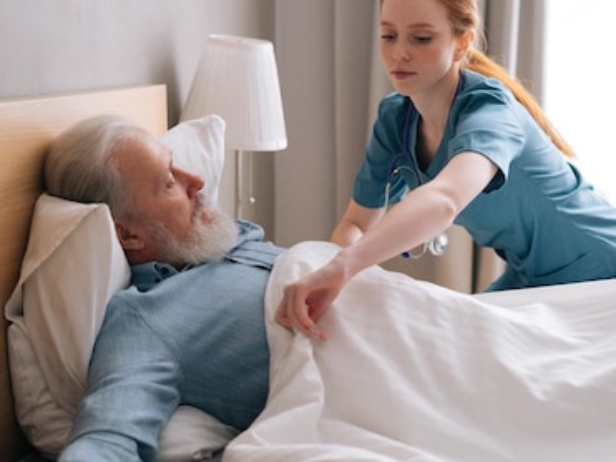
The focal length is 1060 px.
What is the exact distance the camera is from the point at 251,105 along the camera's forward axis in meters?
2.34

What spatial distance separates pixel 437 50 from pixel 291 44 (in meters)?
1.24

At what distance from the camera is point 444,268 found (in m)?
2.98

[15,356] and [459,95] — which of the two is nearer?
[15,356]

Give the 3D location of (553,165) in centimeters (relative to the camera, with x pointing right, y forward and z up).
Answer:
(47, 202, 13)

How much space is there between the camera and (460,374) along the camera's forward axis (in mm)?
1429

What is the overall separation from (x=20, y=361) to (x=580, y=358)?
81 cm

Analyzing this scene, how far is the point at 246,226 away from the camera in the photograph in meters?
1.92

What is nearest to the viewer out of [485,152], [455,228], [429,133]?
[485,152]

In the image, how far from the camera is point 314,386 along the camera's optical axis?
139cm

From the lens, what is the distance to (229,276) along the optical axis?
66.6 inches

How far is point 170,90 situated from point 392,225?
1041 mm

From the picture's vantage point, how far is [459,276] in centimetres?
298

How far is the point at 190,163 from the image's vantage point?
6.35 feet

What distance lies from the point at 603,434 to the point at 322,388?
0.37 metres

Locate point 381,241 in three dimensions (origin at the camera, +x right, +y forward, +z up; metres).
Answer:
(0.10, 1.46, -0.01)

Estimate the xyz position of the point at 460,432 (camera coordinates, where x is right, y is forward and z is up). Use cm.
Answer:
(20, 135, -26)

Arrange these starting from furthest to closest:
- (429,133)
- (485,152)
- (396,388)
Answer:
(429,133)
(485,152)
(396,388)

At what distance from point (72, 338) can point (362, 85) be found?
1732mm

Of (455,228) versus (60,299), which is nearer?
(60,299)

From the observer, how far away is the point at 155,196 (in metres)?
1.71

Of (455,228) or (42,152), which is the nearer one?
(42,152)

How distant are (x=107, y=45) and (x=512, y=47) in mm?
1268
